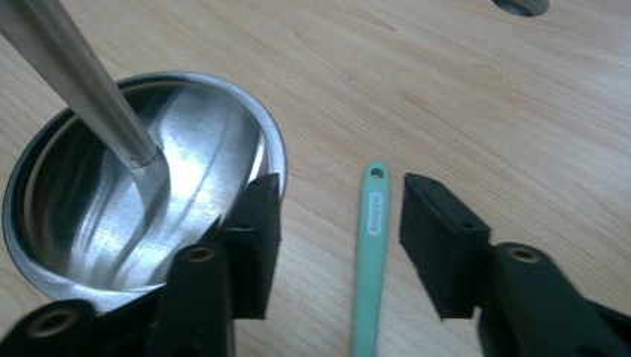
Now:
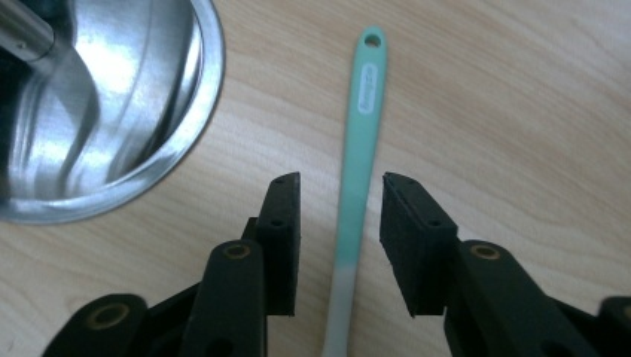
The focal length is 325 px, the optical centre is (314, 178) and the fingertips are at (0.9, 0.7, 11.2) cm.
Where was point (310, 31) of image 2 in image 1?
[359, 168]
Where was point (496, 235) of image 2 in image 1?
out of view
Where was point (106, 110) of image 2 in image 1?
[171, 208]
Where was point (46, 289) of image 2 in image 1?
out of view
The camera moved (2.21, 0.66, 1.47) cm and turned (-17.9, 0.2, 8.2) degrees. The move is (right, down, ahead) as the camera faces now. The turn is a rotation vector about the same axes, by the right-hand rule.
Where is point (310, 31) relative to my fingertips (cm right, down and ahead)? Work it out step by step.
In image 1: (359, 168)
Lens distortion: small
With the camera's turn undone = (359, 168) rotated by (17.9, -0.2, -8.2) degrees = (351, 55)
Parallax in x = 351 - 310 = 41 px
Pixels from centre = 351 - 314 = 37 px
Depth = (focal length * move right - pixels from centre * move ahead) / parallax = (325 * 2.21 - 37 * 1.47) / 41 = (718.25 - 54.39) / 41 = 663.86 / 41 = 16.2 cm
Right of the camera = (x - centre x) * depth / focal length = (310 - 314) * 16.2 / 325 = -0.2 cm
Down from the camera = (y - centre y) * depth / focal length = (31 - 178) * 16.2 / 325 = -7.3 cm
Offset = (right, down, depth) - fingertips = (-0.2, -7.3, 16.2) - (0.9, 0.7, 11.2) = (-1.1, -8.0, 5.0) cm
Would the fingertips close on that exact spot? no
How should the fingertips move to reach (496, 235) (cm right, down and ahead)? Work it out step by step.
In image 1: out of view, so can't triangulate
Depth by eye: about 13.8 cm
Right of the camera = (x - centre x) * depth / focal length = (496 - 314) * 13.8 / 325 = 7.7 cm
Down from the camera = (y - centre y) * depth / focal length = (235 - 178) * 13.8 / 325 = 2.4 cm
Offset = (right, down, depth) - fingertips = (7.7, 2.4, 13.8) - (0.9, 0.7, 11.2) = (6.8, 1.7, 2.6) cm
Would the fingertips close on that exact spot? no
